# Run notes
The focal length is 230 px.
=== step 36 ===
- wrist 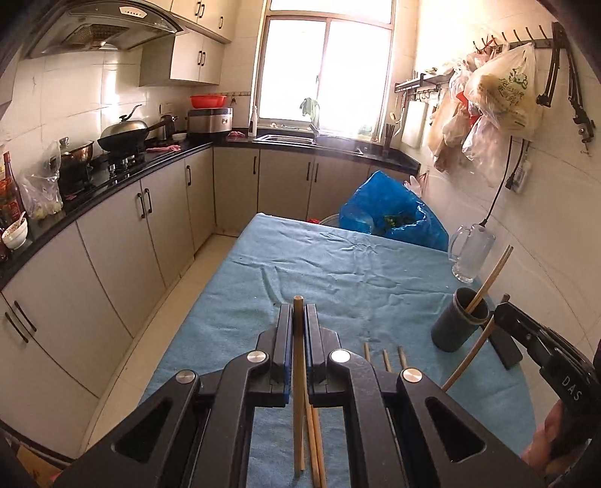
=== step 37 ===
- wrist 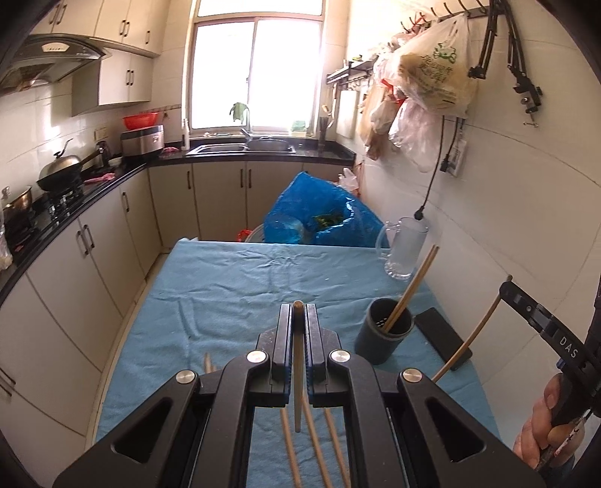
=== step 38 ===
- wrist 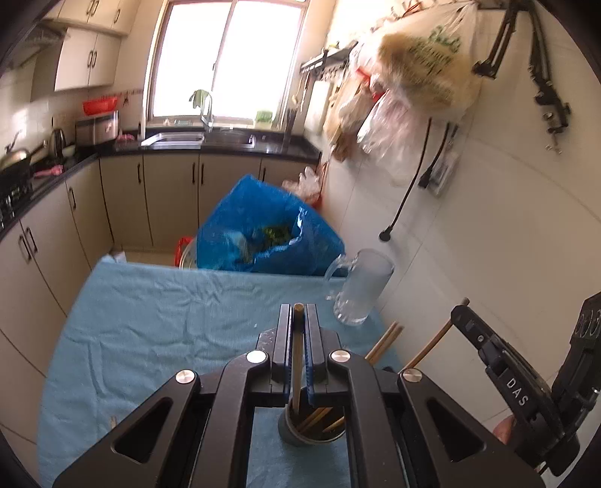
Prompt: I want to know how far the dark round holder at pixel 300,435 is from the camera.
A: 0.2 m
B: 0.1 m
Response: A: 0.2 m

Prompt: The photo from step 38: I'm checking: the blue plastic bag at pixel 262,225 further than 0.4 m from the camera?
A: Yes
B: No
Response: A: Yes

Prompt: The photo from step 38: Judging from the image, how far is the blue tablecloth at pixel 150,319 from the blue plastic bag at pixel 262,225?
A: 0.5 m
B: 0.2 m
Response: A: 0.5 m

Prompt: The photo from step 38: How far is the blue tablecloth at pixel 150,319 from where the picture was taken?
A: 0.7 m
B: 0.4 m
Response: B: 0.4 m

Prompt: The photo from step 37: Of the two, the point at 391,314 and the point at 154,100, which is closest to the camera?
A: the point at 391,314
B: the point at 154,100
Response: A: the point at 391,314

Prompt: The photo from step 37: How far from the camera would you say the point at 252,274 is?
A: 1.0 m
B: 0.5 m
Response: B: 0.5 m

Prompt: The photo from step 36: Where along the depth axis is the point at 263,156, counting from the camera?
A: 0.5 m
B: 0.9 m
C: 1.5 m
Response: C: 1.5 m

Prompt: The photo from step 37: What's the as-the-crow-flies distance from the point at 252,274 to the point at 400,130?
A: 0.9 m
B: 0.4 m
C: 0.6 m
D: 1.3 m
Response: C: 0.6 m

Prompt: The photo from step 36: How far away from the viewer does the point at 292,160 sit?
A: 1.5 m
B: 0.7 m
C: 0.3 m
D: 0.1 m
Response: A: 1.5 m

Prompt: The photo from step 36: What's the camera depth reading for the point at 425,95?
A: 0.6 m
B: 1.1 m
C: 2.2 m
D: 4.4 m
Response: B: 1.1 m

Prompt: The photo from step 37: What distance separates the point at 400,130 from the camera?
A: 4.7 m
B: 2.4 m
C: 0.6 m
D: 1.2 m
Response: C: 0.6 m

